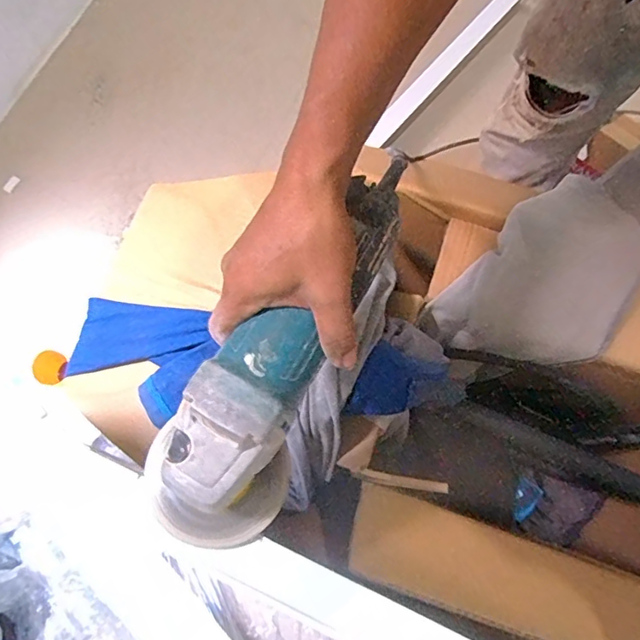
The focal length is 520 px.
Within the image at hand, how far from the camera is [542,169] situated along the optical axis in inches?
30.61

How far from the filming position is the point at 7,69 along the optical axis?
40.97 inches

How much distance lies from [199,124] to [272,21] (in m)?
0.597

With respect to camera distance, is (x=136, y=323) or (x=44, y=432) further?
(x=44, y=432)

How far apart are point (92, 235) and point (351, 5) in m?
0.856

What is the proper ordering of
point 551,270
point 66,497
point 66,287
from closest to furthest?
point 551,270, point 66,497, point 66,287

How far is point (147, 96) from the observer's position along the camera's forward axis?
3.625 ft

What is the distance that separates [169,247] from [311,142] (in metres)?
0.340

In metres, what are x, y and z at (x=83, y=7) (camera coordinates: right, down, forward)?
(-0.516, -0.681, 1.131)

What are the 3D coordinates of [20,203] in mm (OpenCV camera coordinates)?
(-594, -231, 1032)

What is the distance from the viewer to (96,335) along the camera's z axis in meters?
0.584

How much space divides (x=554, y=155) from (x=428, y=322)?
0.330 m

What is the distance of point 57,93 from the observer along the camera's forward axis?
107.2 centimetres

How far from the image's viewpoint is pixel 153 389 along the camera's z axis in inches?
21.20

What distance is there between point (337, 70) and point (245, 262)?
0.406 ft

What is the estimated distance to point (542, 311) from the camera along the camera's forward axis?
0.573 metres

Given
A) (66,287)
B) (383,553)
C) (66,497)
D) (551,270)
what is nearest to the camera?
(383,553)

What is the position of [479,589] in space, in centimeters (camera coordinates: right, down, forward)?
(14.2, 24.1, 46.5)

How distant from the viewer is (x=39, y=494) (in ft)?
2.940

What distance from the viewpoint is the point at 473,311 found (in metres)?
0.587

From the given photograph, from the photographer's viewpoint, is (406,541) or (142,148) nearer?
(406,541)

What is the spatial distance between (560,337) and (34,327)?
91.2 cm
